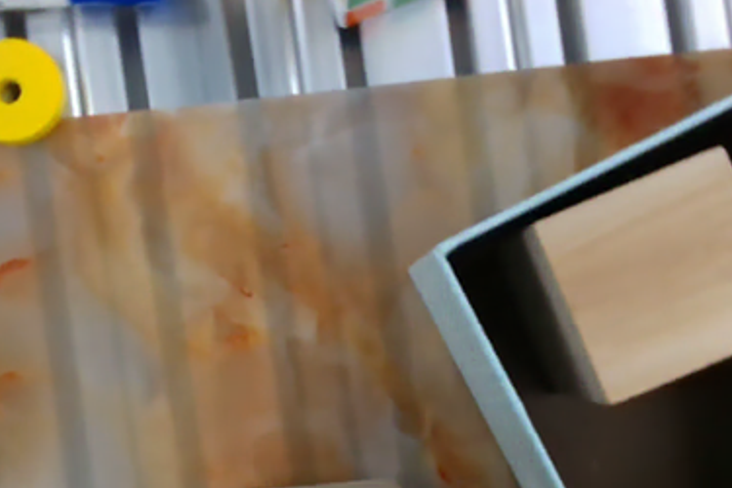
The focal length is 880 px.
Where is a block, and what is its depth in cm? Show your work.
Position in the image: (652, 258)
Opposite edges: (620, 188), (696, 370)
Apparent span = √((696 − 620)² + (370 − 188)²) = 197 px
True span ≈ 5.7 cm
Depth = focal length × true span / apparent span = 880 × 5.7 / 197 = 25.5 cm
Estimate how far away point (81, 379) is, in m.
0.316
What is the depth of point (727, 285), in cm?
25.8
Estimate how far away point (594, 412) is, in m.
0.308
